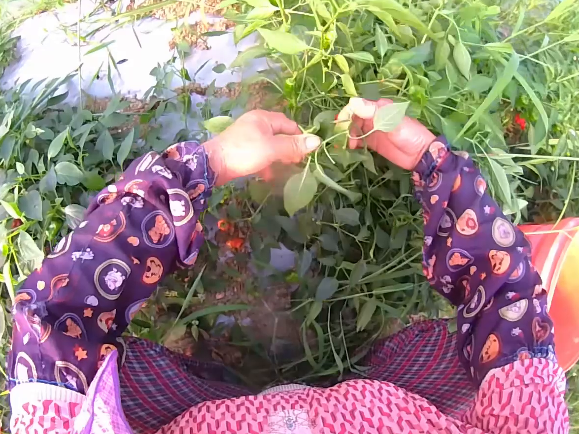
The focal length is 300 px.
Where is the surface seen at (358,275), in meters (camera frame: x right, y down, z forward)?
(0.098, 0.083, 0.417)

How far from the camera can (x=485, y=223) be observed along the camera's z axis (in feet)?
0.98

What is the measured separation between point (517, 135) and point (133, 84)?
3.917 feet

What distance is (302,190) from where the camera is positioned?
1.184ft

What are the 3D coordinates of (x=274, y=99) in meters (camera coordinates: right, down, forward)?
(-0.033, -0.277, 0.673)

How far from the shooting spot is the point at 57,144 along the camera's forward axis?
0.29 meters

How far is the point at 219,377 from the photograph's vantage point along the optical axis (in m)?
0.54

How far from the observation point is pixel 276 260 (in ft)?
2.13

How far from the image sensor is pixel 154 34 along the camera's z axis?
0.61 m

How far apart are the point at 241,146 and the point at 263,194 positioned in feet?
0.64

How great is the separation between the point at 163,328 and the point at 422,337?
490mm

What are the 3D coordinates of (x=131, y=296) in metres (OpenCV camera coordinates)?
(-0.155, 0.080, 0.262)

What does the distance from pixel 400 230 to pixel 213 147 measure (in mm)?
347

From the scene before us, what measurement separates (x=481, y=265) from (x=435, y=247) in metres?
0.07

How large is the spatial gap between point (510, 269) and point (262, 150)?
0.30 meters

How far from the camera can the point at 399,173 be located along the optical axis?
0.46 meters

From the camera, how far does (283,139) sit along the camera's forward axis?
32.2cm

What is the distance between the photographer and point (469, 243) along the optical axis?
0.30m
